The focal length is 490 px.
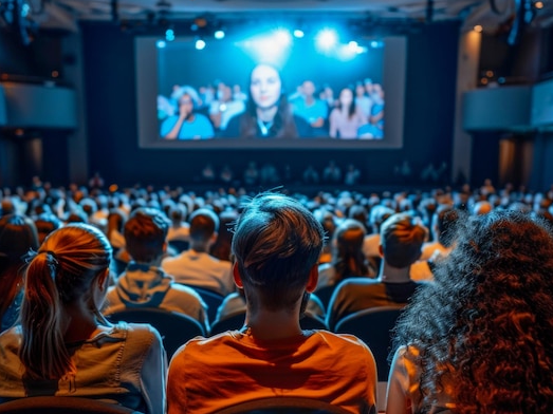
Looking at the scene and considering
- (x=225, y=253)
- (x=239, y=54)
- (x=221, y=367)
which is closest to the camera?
(x=221, y=367)

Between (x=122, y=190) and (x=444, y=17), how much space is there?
34.7 feet

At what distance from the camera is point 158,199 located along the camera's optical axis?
9.27m

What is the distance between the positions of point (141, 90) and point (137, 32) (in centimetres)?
269

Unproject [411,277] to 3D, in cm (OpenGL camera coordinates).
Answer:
(84, -44, -300)

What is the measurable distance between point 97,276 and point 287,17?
45.0 ft

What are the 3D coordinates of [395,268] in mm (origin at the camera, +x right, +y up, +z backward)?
(619, -321, -2511)

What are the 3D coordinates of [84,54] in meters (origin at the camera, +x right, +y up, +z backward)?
(-6.01, 4.77, -15.26)

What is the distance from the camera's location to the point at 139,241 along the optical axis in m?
2.57

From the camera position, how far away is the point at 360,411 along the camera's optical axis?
45.6 inches

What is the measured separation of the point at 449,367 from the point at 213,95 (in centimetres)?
1387

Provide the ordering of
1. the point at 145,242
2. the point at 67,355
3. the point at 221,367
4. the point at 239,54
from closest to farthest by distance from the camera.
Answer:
the point at 221,367 → the point at 67,355 → the point at 145,242 → the point at 239,54

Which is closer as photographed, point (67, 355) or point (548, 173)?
point (67, 355)

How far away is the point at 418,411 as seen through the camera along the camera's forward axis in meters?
1.14

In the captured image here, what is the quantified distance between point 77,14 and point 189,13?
3269mm

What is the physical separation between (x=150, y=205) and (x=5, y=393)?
207 inches

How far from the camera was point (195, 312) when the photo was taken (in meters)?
2.42

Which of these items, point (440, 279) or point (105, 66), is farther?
point (105, 66)

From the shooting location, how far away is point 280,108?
14302 mm

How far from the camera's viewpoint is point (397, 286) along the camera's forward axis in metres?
2.41

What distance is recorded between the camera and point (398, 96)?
46.8ft

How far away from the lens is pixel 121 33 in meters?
15.2
